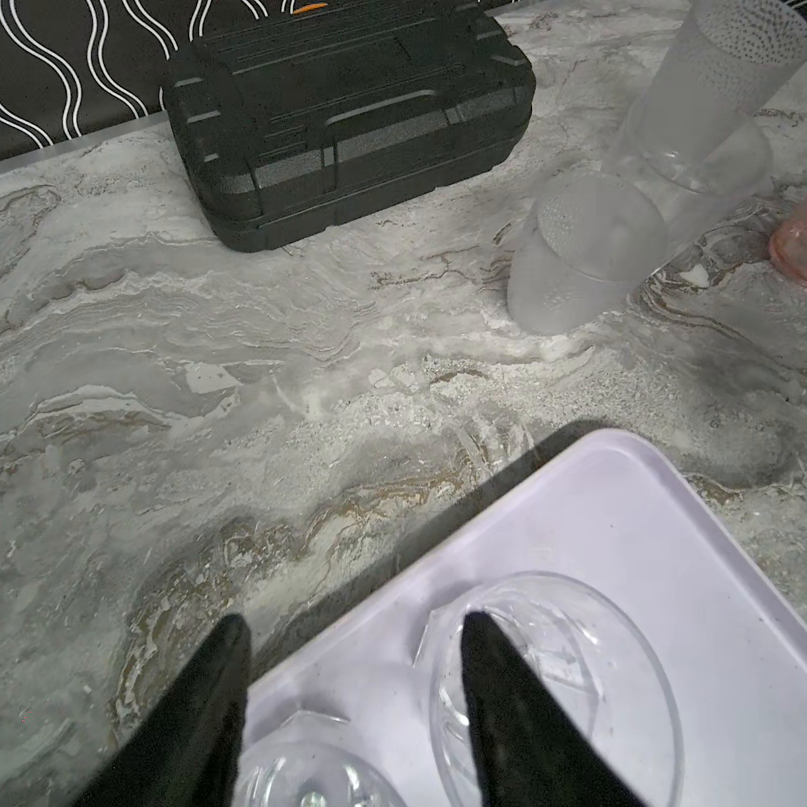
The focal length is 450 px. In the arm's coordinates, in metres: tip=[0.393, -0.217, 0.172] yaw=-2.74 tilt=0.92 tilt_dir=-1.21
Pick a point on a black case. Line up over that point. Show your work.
Black case: at (339, 107)
Spot straight below the gripper: (345, 623)
Gap right in the image ≈ -0.007 m
Gap up in the image ≈ 0.275 m
Image right, in the arm's axes = (cos(yaw), sin(yaw)) = (cos(-2.74), sin(-2.74)) = (-0.920, -0.391)
Image up, in the arm's axes = (-sin(yaw), cos(yaw)) = (0.391, -0.920)
Move = gap right * image right + gap up * image up = -0.007 * (-0.920, -0.391) + 0.275 * (0.391, -0.920) = (0.114, -0.250) m
Target = tip + move = (0.393, -0.217) + (0.114, -0.250) = (0.507, -0.467) m
Distance to move = sqrt(0.114^2 + (-0.250)^2) = 0.275 m
Already lined up (within 0.02 m)? 0.275 >= 0.02, so no
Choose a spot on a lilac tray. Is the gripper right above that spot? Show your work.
Lilac tray: at (788, 738)
Spot straight below the gripper: (345, 623)
Gap right in the image ≈ 0.220 m
Gap up in the image ≈ -0.050 m
Image right, in the arm's axes = (cos(yaw), sin(yaw)) = (cos(-2.74), sin(-2.74)) = (-0.920, -0.391)
Image up, in the arm's axes = (-sin(yaw), cos(yaw)) = (0.391, -0.920)
Move = gap right * image right + gap up * image up = 0.220 * (-0.920, -0.391) + (-0.050) * (0.391, -0.920) = (-0.222, -0.040) m
Target = tip + move = (0.393, -0.217) + (-0.222, -0.040) = (0.171, -0.257) m
Distance to move = sqrt((-0.222)^2 + (-0.040)^2) = 0.226 m
Lined up (within 0.02 m)? 0.226 >= 0.02, so no
